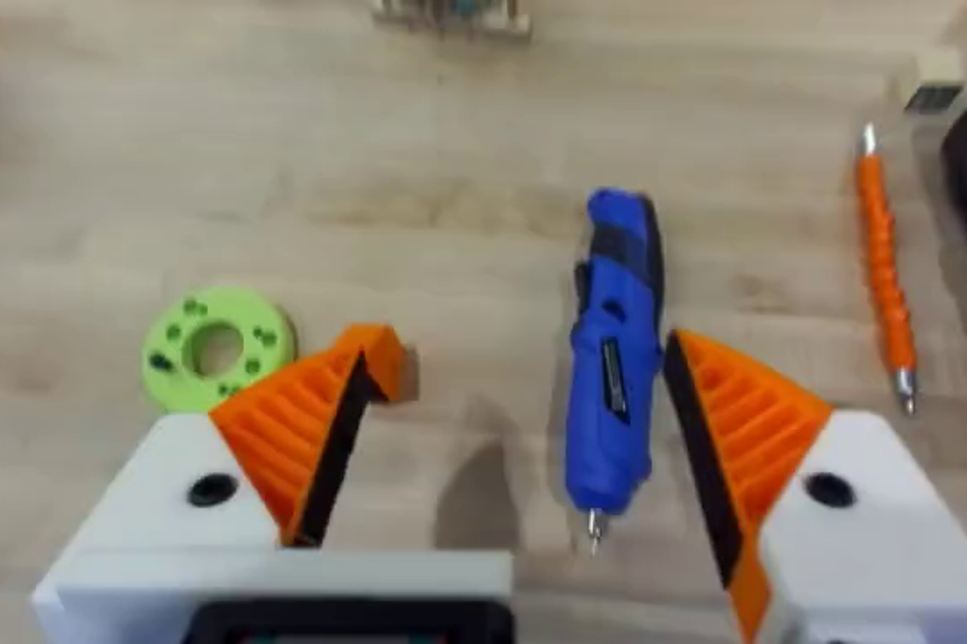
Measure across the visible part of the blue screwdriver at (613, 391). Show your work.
Physical span ≈ 20.9 cm
Endpoints: (605, 531), (625, 191)
Span in pixels = √((625 − 605)² + (531 − 191)²) = 341 px
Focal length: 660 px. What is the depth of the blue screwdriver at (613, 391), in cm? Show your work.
Distance from the camera = focal length × physical span / span in pixels = 660 × 20.9 / 341 = 40.5 cm
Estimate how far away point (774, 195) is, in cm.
46.0
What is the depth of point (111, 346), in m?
0.426
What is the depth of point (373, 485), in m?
0.389
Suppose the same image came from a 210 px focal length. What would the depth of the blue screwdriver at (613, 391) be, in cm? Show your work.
Distance from the camera = focal length × physical span / span in pixels = 210 × 20.9 / 341 = 12.9 cm
